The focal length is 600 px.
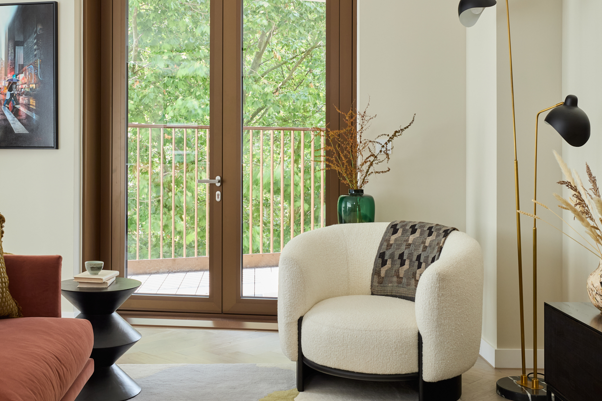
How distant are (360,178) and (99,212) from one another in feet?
6.09

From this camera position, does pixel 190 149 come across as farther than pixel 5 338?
Yes

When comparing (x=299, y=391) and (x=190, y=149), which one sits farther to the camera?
(x=190, y=149)

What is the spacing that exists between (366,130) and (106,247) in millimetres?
1991

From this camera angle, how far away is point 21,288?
2416 mm

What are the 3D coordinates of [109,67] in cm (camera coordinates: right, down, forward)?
(-134, -93, 412)

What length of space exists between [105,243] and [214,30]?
5.50 feet

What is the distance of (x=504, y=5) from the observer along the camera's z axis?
321 centimetres

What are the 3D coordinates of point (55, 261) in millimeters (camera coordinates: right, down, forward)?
(-1019, 253, 2486)

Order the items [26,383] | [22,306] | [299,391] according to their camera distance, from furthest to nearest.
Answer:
[299,391] > [22,306] > [26,383]

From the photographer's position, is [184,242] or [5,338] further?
[184,242]

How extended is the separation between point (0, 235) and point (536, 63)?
276 cm

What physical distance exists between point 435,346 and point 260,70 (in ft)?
7.34

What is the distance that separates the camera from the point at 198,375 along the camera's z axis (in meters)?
3.12

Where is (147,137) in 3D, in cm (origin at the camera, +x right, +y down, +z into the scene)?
(-108, -44, 418)

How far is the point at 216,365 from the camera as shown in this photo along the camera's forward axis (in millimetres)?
3289

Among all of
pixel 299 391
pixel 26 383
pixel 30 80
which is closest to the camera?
pixel 26 383

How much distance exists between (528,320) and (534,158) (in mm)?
872

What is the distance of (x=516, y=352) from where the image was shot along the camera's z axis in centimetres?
339

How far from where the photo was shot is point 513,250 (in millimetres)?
3341

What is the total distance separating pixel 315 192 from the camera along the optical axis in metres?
4.22

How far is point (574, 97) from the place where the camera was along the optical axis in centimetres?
249

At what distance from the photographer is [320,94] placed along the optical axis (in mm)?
4072
